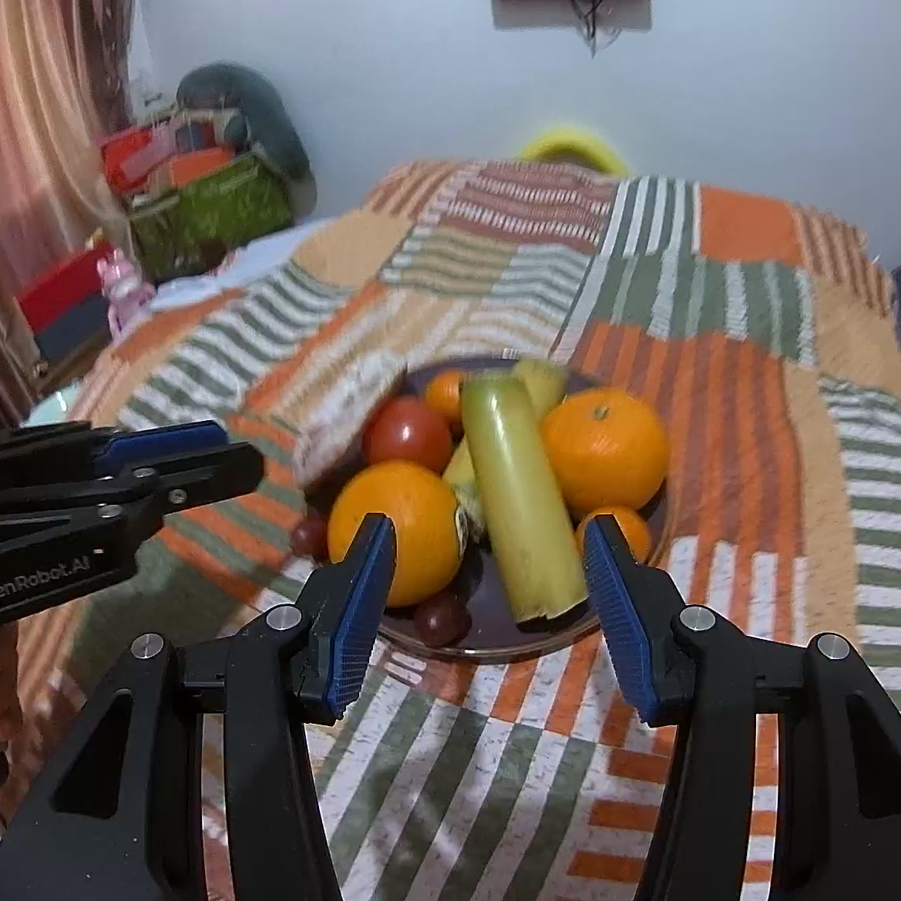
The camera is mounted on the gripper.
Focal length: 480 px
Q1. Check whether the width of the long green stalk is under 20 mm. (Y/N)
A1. N

